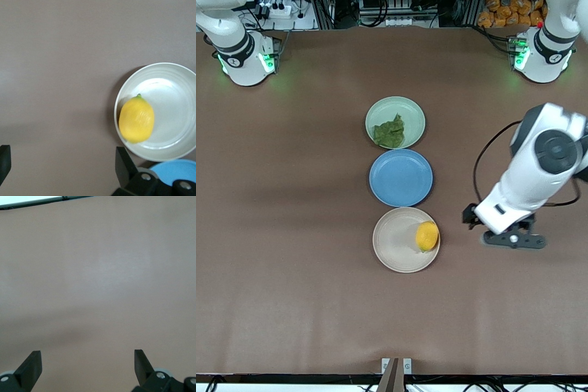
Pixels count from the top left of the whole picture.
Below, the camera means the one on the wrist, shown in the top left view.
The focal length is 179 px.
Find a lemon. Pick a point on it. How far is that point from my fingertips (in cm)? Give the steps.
Where the fingertips would meet: at (63, 155), depth ≈ 16.4 cm
Lemon: at (136, 120), depth ≈ 30.9 cm
Ahead = object depth − fingertip depth = 30.9 − 16.4 = 14.5 cm
Right of the fingertips ≈ 11.8 cm
Down from the fingertips ≈ -0.5 cm
Straight-line distance = √(ahead² + right² + down²) = √(14.5² + 11.8² + (-0.5)²) = 18.7 cm
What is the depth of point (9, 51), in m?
0.35
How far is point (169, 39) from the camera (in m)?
0.36
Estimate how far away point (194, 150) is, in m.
0.38
